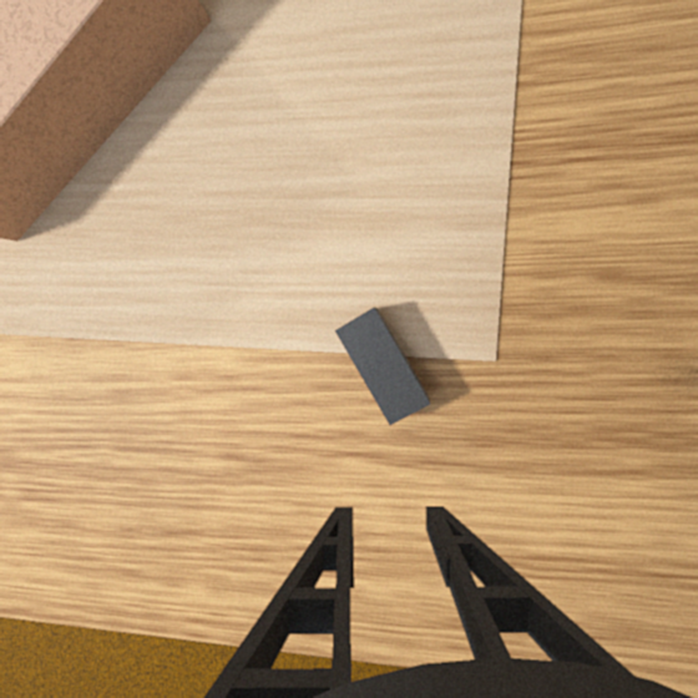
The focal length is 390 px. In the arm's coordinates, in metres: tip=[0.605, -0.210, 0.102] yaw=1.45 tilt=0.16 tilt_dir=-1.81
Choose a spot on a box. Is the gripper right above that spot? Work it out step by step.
Box: pixel (75, 86)
Going straight down, the gripper lands at: (401, 416)
Gap right in the picture ≈ -0.165 m
Gap up in the picture ≈ 0.170 m
Picture right, in the arm's axes = (cos(yaw), sin(yaw)) = (cos(1.45), sin(1.45)) = (0.121, 0.993)
Picture up, in the arm's axes = (-sin(yaw), cos(yaw)) = (-0.993, 0.121)
Move = gap right × picture right + gap up × picture up = -0.165 × (0.121, 0.993) + 0.170 × (-0.993, 0.121) = (-0.189, -0.143) m
Goal = tip + move = (0.605, -0.210) + (-0.189, -0.143) = (0.416, -0.353) m
Length of the move = √((-0.189)² + (-0.143)²) = 0.237 m
Lined up (within 0.02 m)? 0.237 ≥ 0.02, so no
